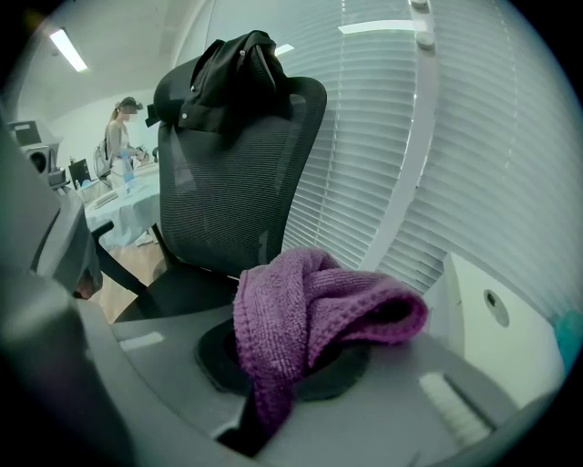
What distance separates point [212, 285] from the camera? No need to be exact.
Estimated at 40 cm.

Along the viewing direction, how far away is point [253, 299]? No need to be exact.
About 7 cm.

Estimate how far from the lens point [230, 136] is. No need to be exact.
About 26 cm.

Please tell me the depth of point [246, 218] as seen from the camera. No need to be exact.
Depth: 31 cm.

How far is point [212, 285] to point [194, 211]? No need to be exact.
approx 25 cm

